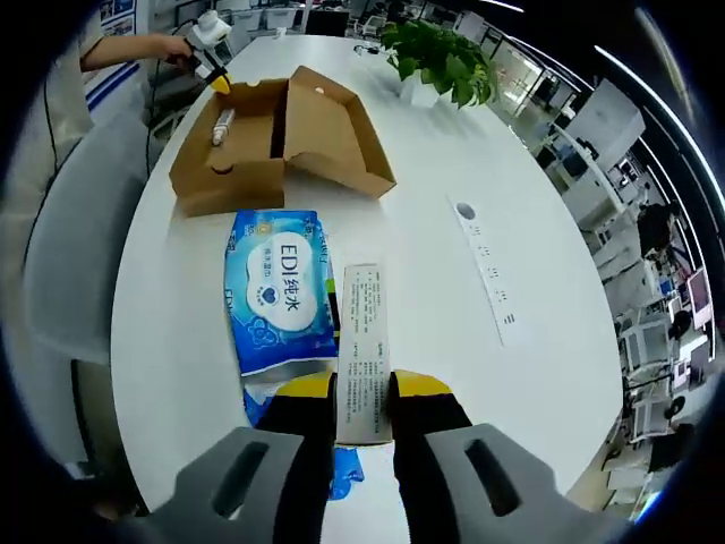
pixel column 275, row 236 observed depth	254 millimetres
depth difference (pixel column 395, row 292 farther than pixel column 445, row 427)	238 millimetres
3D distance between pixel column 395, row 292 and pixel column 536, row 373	289 millimetres
